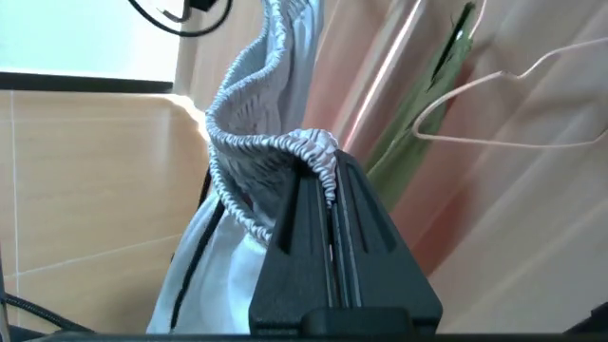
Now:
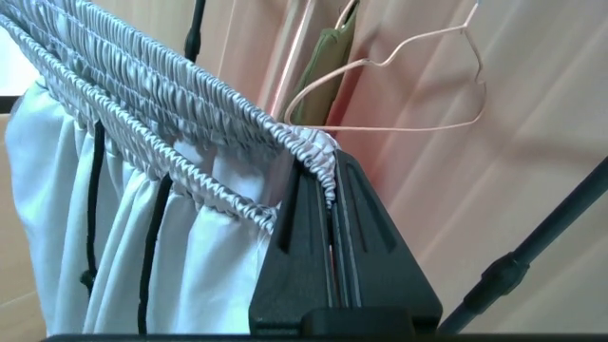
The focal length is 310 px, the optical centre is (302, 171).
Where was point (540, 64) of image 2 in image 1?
out of view
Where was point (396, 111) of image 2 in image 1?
[498, 125]
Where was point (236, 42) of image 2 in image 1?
[336, 42]
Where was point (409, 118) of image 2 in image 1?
[512, 134]
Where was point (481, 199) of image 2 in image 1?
[589, 234]
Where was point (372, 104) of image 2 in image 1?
[472, 115]
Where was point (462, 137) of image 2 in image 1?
[575, 161]
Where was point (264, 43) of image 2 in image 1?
[364, 45]
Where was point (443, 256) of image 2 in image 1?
[529, 289]
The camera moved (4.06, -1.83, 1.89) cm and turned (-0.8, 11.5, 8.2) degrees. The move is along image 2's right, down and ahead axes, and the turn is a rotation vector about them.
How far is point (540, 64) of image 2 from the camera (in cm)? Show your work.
Same point in image 1: out of view, so can't triangulate
Depth by eye ≈ 44.4 cm
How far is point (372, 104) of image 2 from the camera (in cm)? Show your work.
Same point in image 1: (472, 115)
Lens distortion: small
Without the rotation = (472, 115) rotated by (0.8, -11.5, -8.2) degrees = (390, 98)
Parallax in x = 390 − 372 = 18 px
Pixels from centre = 390 − 302 = 88 px
Depth = (focal length × move right − pixels from centre × move ahead) / parallax = (310 × 4.06 − 88 × 1.89) / 18 = (1258.6 − 166.32) / 18 = 1092.28 / 18 = 60.7 cm
